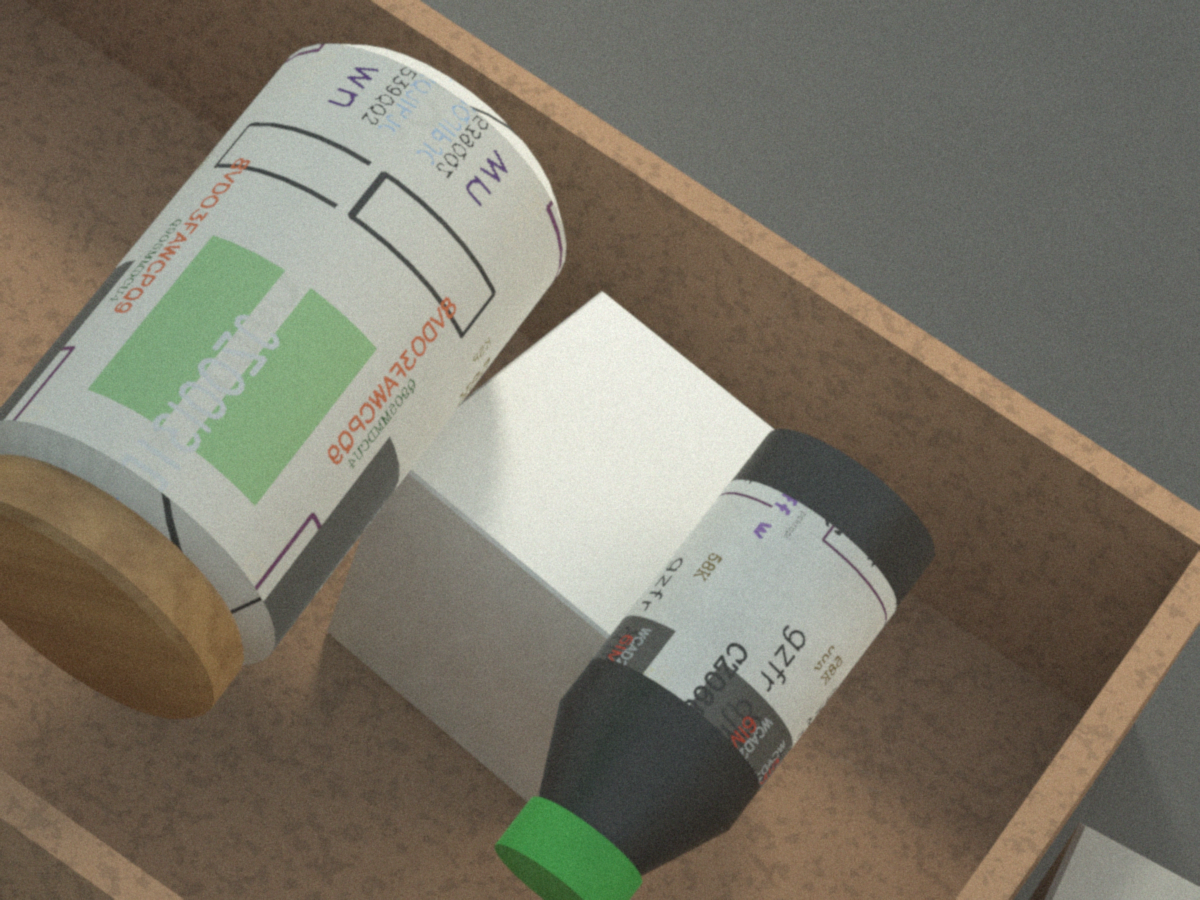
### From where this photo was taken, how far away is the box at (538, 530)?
865 millimeters.

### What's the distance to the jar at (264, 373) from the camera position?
Looks like 802 millimeters.

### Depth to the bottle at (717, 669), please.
Maybe 816 millimeters.

